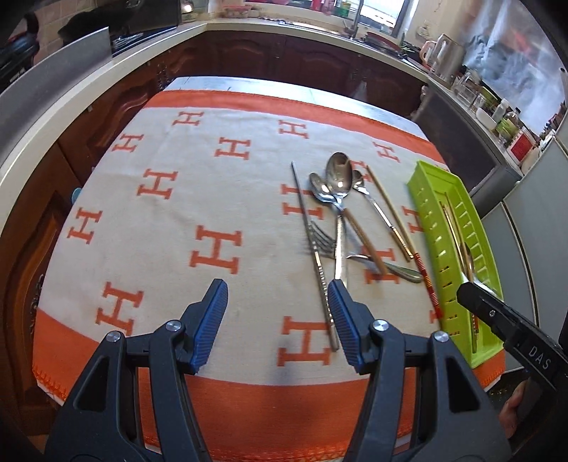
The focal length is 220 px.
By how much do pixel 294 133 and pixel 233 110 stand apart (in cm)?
11.6

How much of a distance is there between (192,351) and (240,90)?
46.4 centimetres

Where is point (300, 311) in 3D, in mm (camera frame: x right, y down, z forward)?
(20, 78, 183)

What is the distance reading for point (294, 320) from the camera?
177 millimetres

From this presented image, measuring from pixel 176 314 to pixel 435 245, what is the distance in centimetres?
30.5

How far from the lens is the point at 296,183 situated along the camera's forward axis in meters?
0.263

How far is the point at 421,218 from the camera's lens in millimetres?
267

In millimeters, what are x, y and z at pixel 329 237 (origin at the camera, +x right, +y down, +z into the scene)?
(55, 15, 227)

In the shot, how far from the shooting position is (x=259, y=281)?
192 mm

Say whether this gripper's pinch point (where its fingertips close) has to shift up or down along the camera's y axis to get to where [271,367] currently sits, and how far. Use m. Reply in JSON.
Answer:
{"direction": "down", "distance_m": 0.084}

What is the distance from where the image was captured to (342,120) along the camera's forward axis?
378 mm

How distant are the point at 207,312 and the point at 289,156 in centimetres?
24.5

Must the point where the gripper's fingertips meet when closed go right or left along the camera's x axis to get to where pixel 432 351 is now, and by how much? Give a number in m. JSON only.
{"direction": "right", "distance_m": 0.058}

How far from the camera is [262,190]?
0.249 meters

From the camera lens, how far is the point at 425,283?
216 millimetres

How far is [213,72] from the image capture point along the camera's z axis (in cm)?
79.6

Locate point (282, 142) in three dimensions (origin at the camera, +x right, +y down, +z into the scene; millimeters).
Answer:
(6, -117, 304)

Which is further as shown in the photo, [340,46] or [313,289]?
[340,46]

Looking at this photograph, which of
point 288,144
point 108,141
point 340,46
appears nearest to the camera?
point 288,144

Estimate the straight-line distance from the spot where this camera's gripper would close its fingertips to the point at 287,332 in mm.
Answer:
71

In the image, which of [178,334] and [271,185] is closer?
[178,334]

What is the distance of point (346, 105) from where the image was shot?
439 millimetres

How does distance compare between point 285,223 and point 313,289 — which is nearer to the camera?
point 313,289

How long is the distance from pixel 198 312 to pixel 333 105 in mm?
476

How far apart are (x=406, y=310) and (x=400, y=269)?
0.157 ft

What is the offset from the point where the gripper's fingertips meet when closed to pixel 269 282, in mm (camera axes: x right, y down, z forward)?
(-7, 19, 62)

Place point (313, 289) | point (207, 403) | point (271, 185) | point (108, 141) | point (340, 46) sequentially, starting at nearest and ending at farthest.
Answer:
point (207, 403) < point (313, 289) < point (271, 185) < point (108, 141) < point (340, 46)
